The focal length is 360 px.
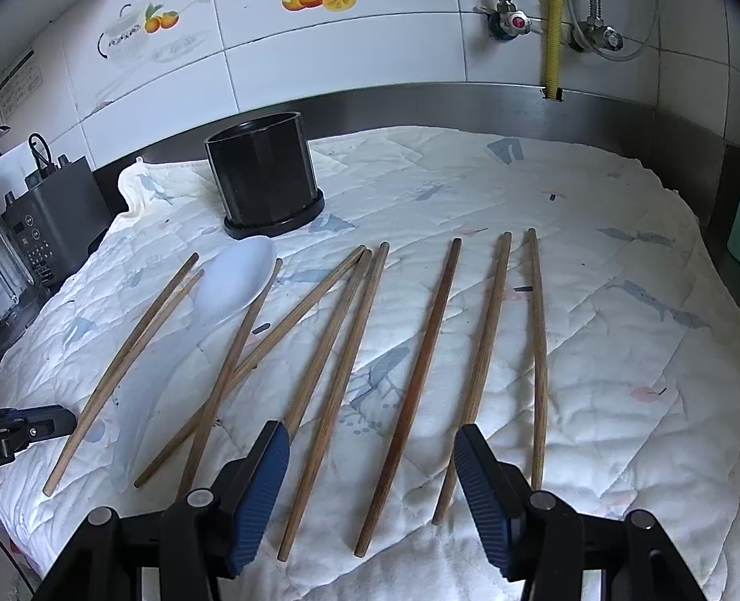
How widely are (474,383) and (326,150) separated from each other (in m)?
0.412

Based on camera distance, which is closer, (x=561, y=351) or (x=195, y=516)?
(x=195, y=516)

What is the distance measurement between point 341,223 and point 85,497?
12.50 inches

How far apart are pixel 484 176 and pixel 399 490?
373 mm

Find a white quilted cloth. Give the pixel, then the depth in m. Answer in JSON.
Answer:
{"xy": [630, 398], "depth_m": 0.152}

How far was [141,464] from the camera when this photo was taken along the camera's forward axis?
0.160 m

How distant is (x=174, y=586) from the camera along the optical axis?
0.137ft

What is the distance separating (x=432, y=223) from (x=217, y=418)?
9.60 inches

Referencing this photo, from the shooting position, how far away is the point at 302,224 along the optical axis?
0.358m

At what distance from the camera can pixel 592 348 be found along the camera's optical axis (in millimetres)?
182

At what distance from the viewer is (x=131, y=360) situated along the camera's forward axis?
9.12 inches

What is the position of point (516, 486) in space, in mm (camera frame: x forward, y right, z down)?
(76, 37, 46)

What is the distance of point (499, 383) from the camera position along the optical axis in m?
0.175

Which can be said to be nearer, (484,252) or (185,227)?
(484,252)

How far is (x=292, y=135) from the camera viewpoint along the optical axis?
1.028 feet

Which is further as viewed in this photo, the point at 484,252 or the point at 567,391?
the point at 484,252

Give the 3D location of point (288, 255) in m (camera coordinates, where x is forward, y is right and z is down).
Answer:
(0.315, -0.073, -0.041)

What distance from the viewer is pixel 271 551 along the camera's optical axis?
122 millimetres
